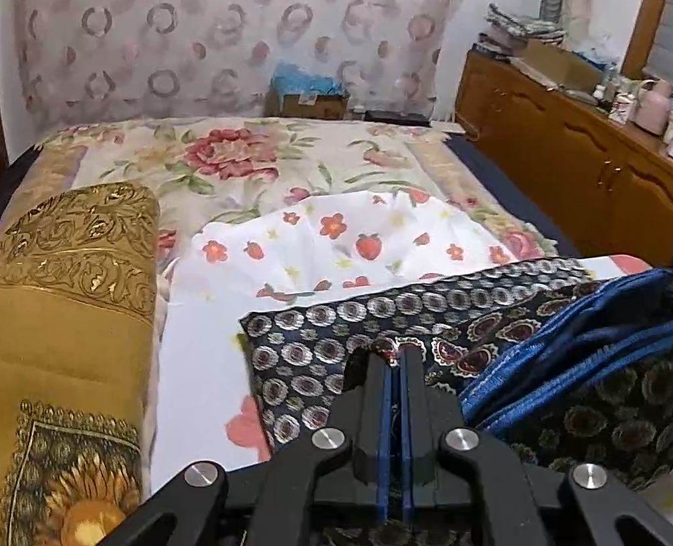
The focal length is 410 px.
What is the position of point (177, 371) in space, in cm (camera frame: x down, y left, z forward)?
(6.3, 10.4, 24.7)

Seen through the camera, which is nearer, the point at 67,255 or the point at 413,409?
the point at 413,409

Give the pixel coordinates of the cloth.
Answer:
[626, 398]

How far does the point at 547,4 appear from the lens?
1.699m

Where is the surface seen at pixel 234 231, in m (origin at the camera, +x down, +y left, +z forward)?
(-0.066, 0.169, 0.663)

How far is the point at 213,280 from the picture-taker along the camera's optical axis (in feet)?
1.935

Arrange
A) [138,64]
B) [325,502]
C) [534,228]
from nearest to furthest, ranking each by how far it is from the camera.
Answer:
[325,502], [534,228], [138,64]

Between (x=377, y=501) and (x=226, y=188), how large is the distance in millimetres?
941

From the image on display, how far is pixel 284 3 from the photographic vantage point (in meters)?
1.587

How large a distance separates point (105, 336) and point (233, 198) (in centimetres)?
74.6

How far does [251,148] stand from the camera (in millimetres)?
1109

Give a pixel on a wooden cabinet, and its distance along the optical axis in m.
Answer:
(593, 172), 1.320 m

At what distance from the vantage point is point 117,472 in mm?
150

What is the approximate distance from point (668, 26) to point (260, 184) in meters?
1.907

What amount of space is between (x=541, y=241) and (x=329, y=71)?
4.630 feet

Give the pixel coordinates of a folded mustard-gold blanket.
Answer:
(21, 378)

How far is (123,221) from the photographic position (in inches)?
9.82

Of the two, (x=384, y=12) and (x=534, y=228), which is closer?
(x=534, y=228)

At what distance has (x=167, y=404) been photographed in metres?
0.227

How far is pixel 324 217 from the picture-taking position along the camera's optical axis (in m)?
0.779
